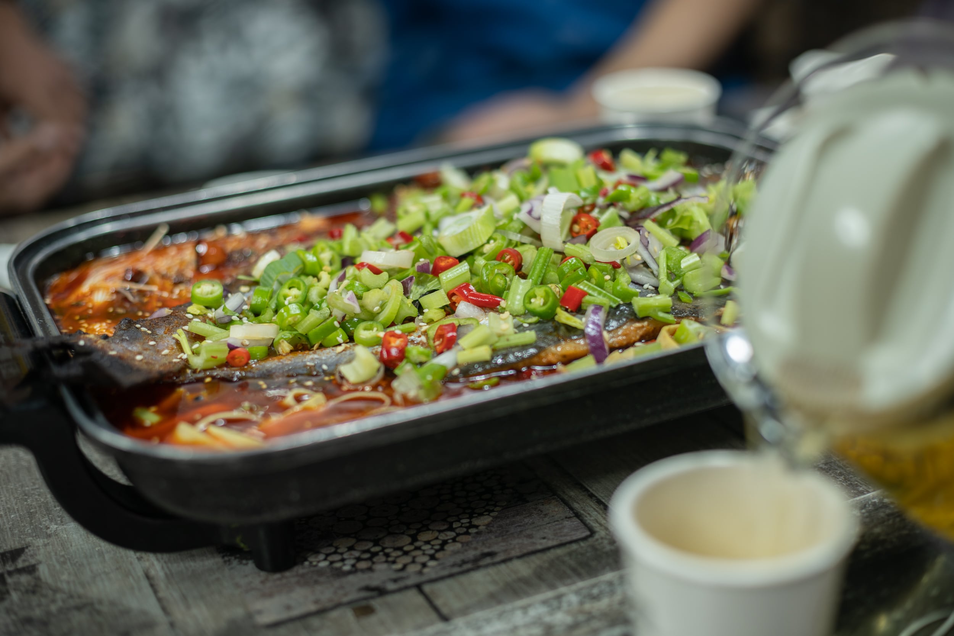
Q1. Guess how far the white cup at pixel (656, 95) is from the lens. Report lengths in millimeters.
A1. Around 848 millimeters

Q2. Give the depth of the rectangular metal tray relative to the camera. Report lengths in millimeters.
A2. Around 520 millimeters

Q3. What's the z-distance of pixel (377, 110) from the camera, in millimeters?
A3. Around 1100 millimeters

